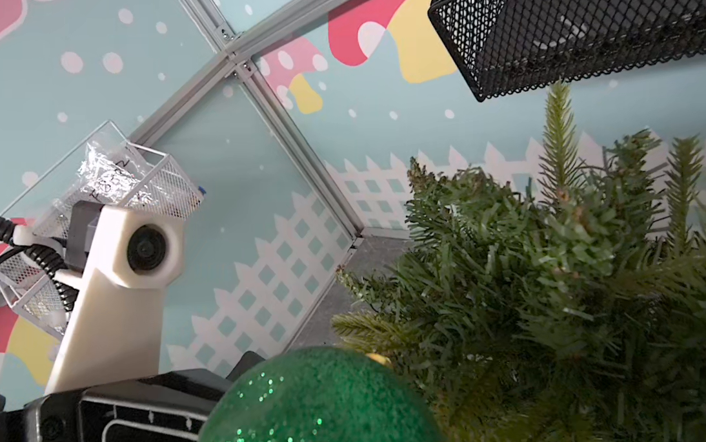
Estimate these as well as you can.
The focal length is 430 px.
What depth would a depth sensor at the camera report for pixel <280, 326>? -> Looks like 87.6cm.
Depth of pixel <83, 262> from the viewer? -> About 18.4cm from the camera.
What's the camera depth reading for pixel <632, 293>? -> 16.3cm, roughly.
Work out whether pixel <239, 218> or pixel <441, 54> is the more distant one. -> Pixel <239, 218>.
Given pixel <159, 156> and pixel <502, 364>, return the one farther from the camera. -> Looks like pixel <159, 156>.
